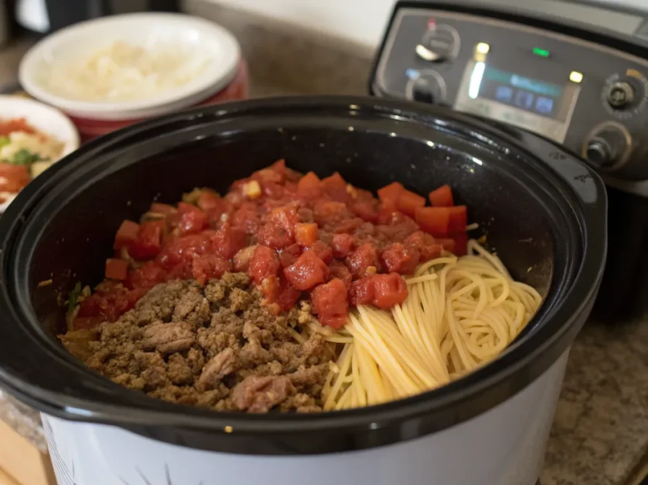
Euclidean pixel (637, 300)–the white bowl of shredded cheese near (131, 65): 425 millimetres.
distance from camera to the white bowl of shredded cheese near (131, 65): 799 millimetres.
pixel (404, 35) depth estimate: 624 millimetres.
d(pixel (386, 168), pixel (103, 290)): 184 millimetres.
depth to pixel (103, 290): 582 millimetres.
